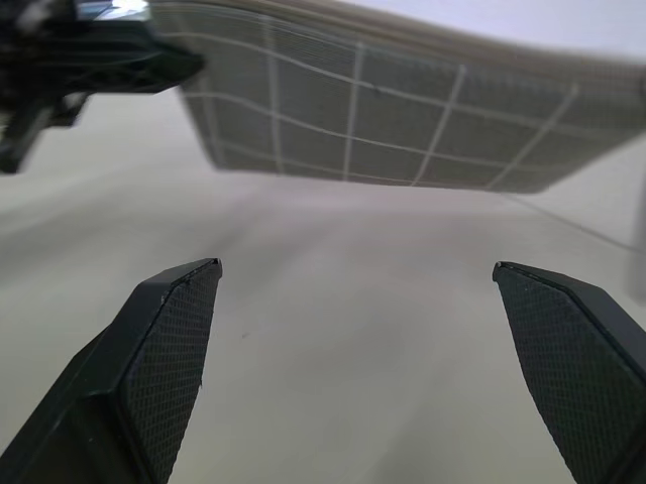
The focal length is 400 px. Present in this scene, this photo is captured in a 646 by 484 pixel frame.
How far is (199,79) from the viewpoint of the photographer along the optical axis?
222 millimetres

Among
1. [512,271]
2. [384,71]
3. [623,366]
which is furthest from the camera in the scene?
[384,71]

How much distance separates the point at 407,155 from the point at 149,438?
21.9 cm

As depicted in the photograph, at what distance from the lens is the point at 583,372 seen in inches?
2.67

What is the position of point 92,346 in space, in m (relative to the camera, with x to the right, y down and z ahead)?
(-0.036, 0.017, 0.064)

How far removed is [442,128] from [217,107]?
0.435 feet

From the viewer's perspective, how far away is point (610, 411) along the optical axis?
62 millimetres

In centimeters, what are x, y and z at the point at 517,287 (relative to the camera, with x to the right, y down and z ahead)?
(4.6, 1.1, 9.1)

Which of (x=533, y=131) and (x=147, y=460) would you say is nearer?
(x=147, y=460)

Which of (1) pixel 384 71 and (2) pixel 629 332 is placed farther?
(1) pixel 384 71

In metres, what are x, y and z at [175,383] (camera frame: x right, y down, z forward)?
(-0.026, 0.026, 0.072)

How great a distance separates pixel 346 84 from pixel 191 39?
82 millimetres

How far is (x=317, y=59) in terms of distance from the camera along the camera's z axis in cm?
19.5

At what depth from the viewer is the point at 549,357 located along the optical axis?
0.078 metres

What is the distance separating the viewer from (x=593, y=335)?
0.067m

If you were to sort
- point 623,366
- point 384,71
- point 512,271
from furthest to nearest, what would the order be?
point 384,71
point 512,271
point 623,366

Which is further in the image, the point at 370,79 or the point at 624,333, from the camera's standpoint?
the point at 370,79

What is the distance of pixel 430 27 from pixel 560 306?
153mm

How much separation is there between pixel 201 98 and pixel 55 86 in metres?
0.074

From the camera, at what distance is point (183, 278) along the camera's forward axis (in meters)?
0.081

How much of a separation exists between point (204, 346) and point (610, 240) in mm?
273

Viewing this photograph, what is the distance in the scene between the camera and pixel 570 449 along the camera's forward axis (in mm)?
71

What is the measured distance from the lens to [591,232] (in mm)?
262
